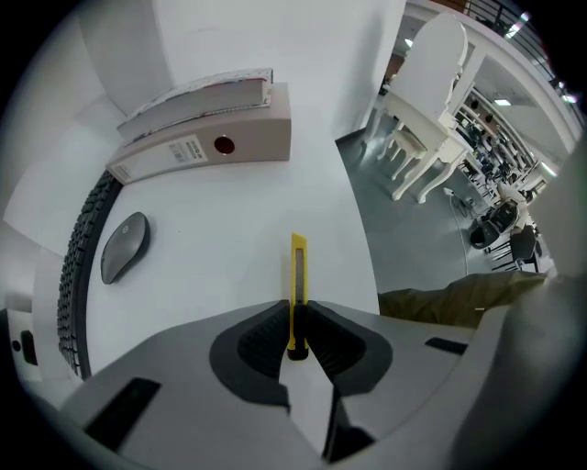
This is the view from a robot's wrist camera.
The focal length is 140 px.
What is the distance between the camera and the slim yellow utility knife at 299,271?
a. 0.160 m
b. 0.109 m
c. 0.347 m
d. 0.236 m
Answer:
b
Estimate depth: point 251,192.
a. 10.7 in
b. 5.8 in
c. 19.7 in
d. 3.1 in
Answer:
b
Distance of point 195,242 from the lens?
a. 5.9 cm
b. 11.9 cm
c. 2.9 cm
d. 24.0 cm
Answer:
b
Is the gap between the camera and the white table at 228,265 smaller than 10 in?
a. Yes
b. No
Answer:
a
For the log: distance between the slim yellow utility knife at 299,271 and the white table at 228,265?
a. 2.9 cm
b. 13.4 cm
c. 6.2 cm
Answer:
c
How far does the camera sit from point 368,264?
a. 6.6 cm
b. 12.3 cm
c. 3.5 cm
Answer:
b
